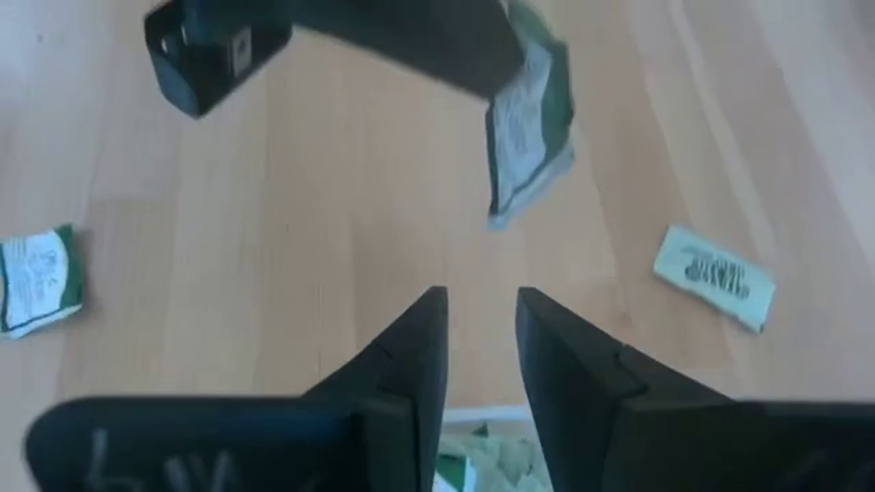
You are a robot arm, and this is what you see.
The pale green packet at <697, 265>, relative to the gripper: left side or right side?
Right

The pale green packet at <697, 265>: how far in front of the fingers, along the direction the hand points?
0.128 m

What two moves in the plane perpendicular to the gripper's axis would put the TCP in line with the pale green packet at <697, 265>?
Right by 0.132 m / down by 0.040 m

